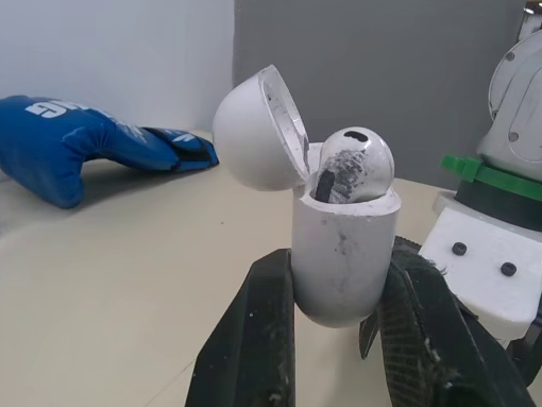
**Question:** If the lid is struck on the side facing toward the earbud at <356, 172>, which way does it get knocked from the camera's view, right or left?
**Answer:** Left

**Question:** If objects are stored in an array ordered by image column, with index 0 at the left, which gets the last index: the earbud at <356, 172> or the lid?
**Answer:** The earbud

